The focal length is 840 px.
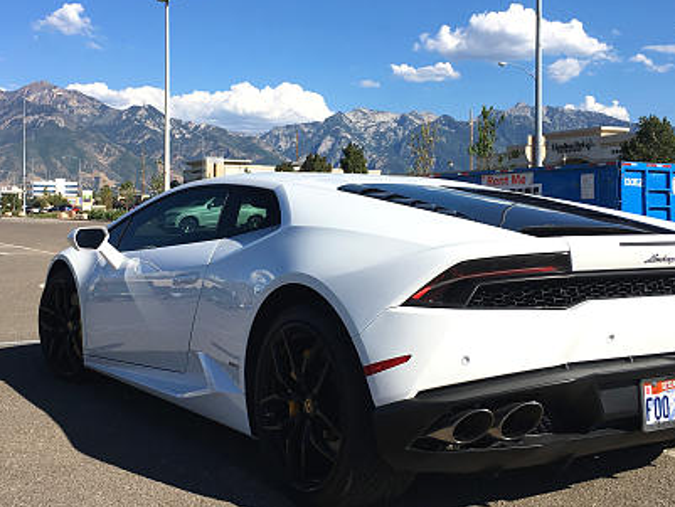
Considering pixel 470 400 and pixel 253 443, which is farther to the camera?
pixel 253 443

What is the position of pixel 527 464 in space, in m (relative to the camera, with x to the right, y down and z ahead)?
(0.67, 0.74, 2.98)

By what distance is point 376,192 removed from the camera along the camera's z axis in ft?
12.7

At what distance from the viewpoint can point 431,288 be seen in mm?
2905

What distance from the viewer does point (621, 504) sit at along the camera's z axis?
3.41m

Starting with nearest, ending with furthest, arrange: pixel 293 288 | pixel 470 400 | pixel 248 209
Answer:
1. pixel 470 400
2. pixel 293 288
3. pixel 248 209

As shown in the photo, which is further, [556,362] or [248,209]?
[248,209]

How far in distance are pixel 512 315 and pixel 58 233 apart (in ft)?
99.6

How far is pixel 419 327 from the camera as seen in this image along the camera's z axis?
2850 mm

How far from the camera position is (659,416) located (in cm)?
311

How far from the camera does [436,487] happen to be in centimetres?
363

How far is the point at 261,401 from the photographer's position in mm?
3484

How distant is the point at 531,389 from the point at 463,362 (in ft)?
0.79

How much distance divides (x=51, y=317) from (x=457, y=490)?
11.3 ft

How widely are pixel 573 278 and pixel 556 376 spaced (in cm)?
36

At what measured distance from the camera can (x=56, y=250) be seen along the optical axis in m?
20.5

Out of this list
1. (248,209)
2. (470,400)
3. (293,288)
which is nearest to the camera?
(470,400)

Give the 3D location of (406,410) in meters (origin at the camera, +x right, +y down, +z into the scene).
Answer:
(0.23, 0.52, 2.82)

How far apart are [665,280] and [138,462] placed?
8.06ft

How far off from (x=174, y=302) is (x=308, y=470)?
127 centimetres

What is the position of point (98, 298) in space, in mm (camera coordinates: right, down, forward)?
(-1445, 274, 5063)

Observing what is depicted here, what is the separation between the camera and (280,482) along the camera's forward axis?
3.45m

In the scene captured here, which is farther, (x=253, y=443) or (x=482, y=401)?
(x=253, y=443)
